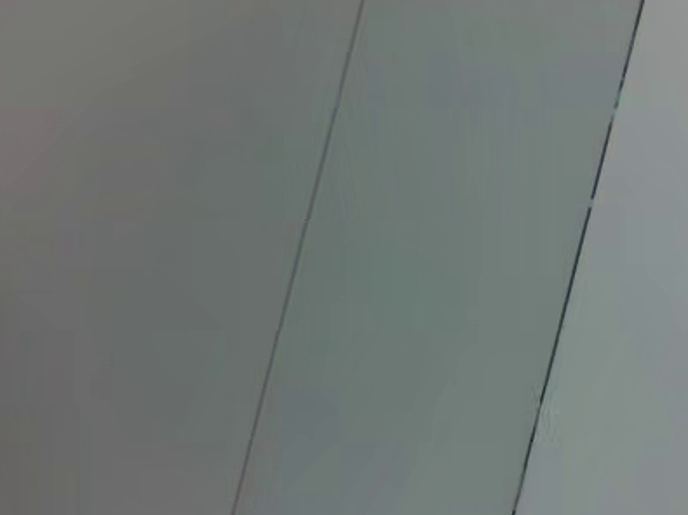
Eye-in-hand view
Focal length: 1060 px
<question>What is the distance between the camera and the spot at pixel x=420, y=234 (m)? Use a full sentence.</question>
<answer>Relative to the camera, the spot at pixel x=420, y=234 sits at a depth of 0.676 m.</answer>
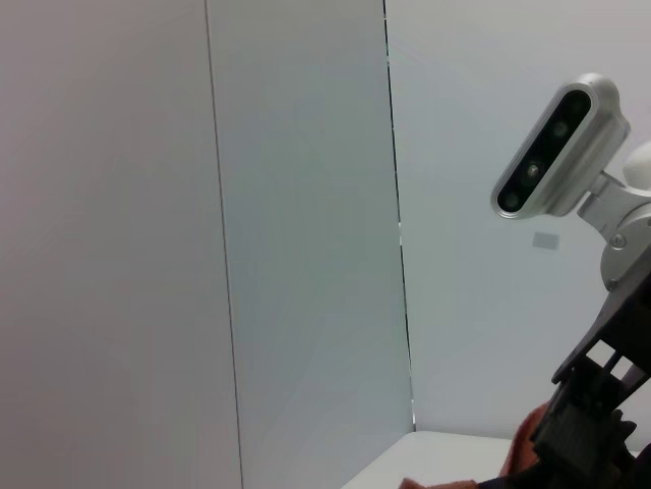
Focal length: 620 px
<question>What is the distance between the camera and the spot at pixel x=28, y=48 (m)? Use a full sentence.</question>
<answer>Relative to the camera, the spot at pixel x=28, y=48 sits at a depth of 0.393 m.</answer>
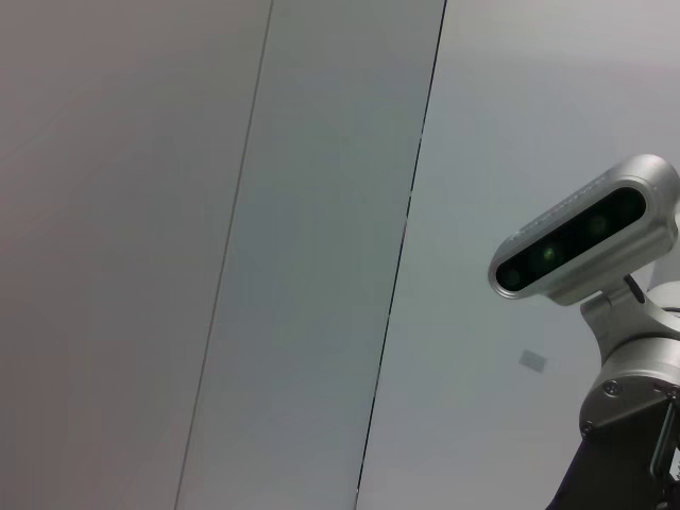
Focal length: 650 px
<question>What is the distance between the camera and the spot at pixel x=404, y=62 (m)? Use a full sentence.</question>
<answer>Relative to the camera, the spot at pixel x=404, y=62 sits at a depth of 0.800 m.</answer>
